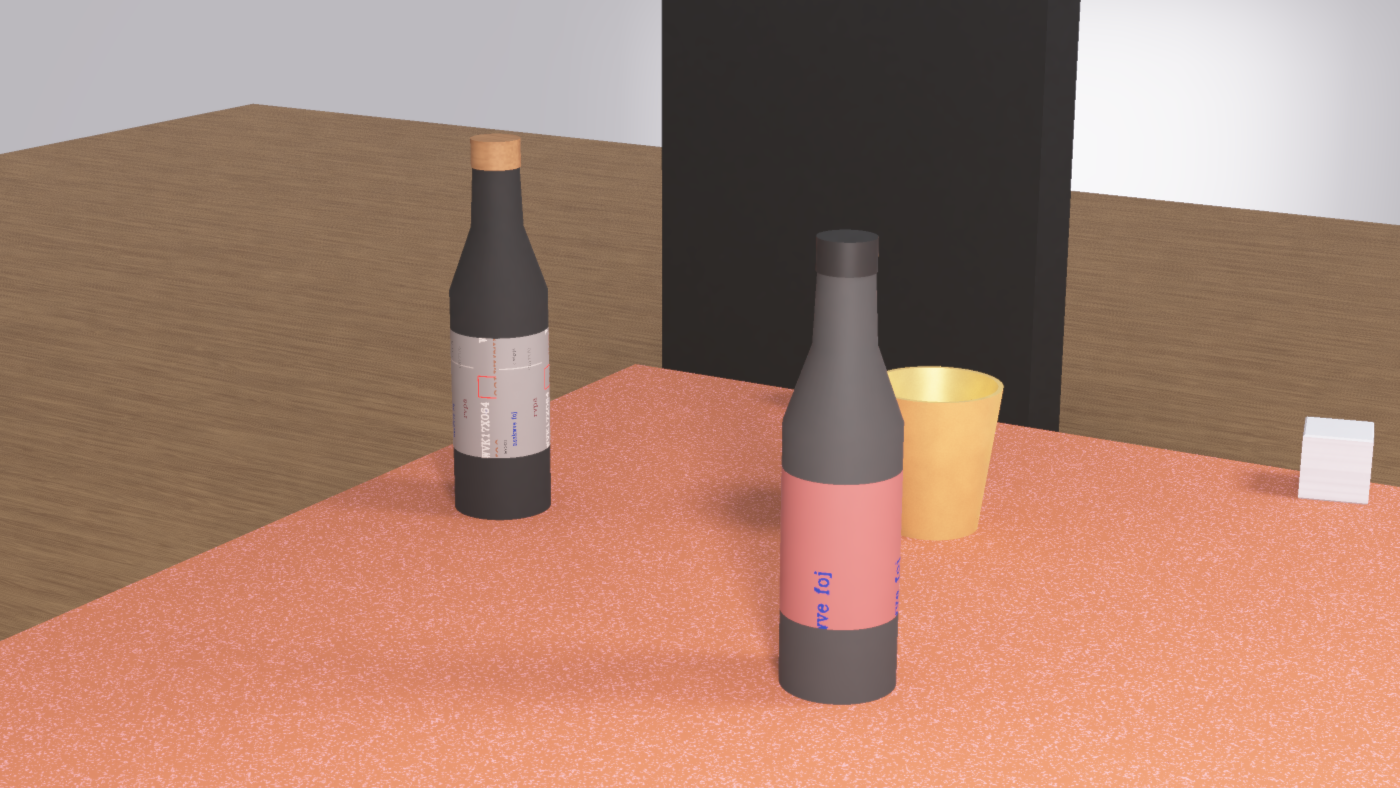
camera depth of the bottle at (x=499, y=348):
1.35 metres
estimated depth of the block at (x=1336, y=460):
1.41 metres
which nearer the surface at (x=681, y=734) vs the surface at (x=896, y=381):
the surface at (x=681, y=734)
distance from camera to the surface at (x=1259, y=771):
1.05 metres
camera-to-cup at (x=945, y=447) distance:
1.32 metres
depth at the surface at (x=230, y=724):
1.09 metres
range to the surface at (x=961, y=117):
3.69 metres
sensor-to-surface at (x=1389, y=423) distance:
4.02 metres
